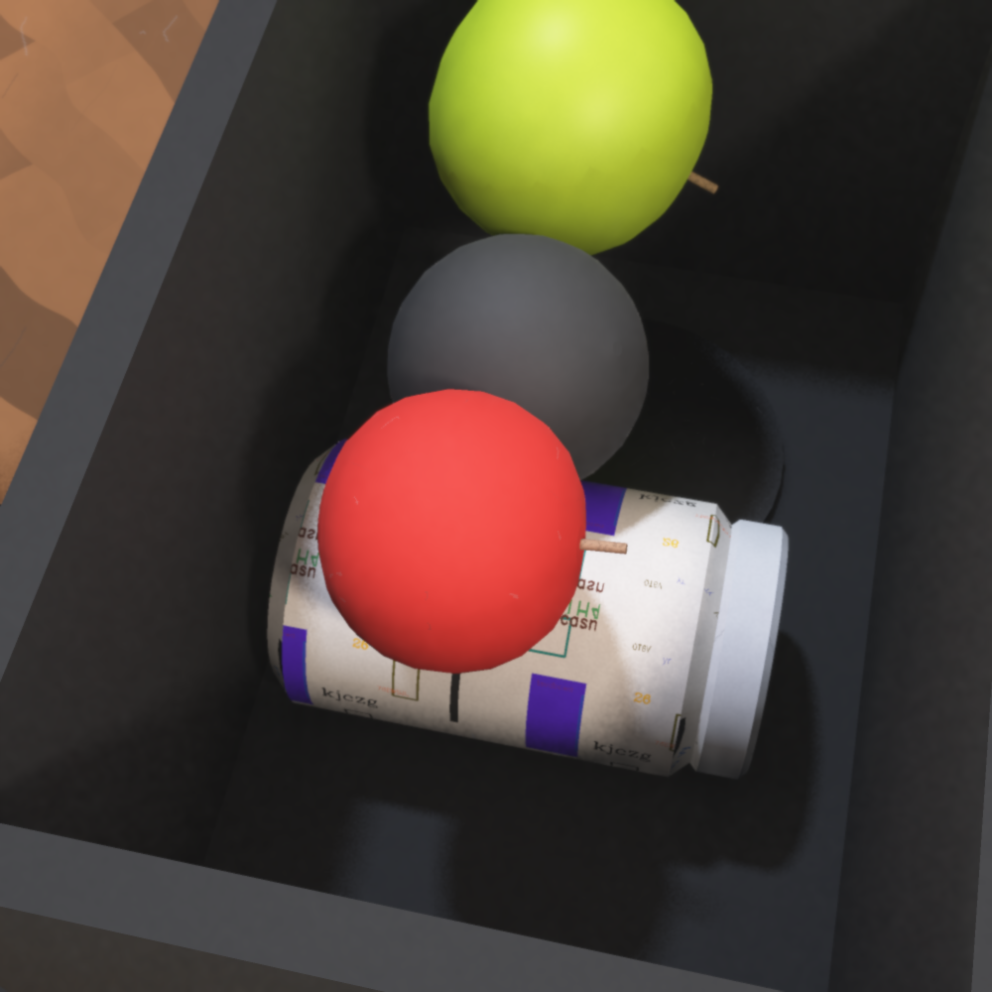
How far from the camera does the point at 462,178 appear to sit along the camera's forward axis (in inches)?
15.49

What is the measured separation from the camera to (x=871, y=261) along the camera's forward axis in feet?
1.657

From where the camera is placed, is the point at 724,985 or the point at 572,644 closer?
the point at 724,985

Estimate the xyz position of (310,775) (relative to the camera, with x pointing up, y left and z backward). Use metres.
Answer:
(-0.080, 0.053, -0.443)

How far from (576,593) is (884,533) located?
4.81 inches

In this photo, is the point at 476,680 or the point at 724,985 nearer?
the point at 724,985

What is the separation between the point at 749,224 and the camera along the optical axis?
503 millimetres

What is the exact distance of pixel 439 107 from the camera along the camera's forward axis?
0.394m

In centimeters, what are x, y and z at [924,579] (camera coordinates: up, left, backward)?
(-2.0, -10.3, -37.0)

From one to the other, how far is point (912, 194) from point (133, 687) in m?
0.280

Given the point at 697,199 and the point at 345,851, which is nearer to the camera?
the point at 345,851

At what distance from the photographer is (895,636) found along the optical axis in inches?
15.80

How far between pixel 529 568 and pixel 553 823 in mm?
137

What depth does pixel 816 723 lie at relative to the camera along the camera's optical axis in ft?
1.465

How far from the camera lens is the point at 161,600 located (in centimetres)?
35.6

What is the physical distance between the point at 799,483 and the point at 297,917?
27.4 centimetres

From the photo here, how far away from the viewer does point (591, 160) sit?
1.235 ft

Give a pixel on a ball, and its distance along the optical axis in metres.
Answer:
(528, 339), 0.361 metres
